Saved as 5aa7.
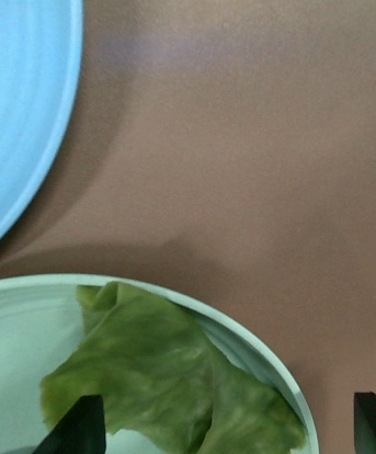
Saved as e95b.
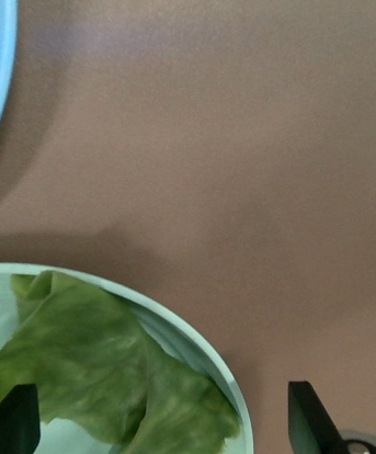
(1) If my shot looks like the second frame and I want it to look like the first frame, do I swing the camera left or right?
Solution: left
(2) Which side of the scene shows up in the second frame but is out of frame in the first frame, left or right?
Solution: right
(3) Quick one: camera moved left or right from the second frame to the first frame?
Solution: left
